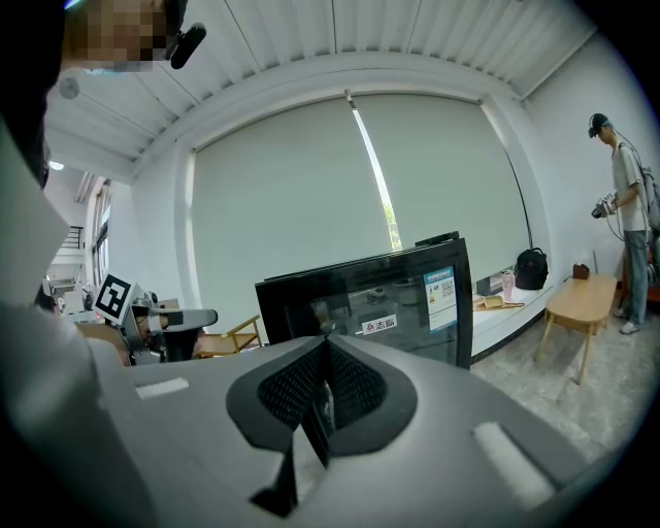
Give me the range from the camera to the fridge at (382, 300).
1. 424 millimetres
2. 260 millimetres
3. 159 millimetres
2
Need depth of the spot at (195, 278) from the camera.
1. 1286 millimetres
2. 2748 millimetres
1
Which one is farther, camera-wise: the spot at (278, 368) or the spot at (352, 180)?
1. the spot at (278, 368)
2. the spot at (352, 180)
2
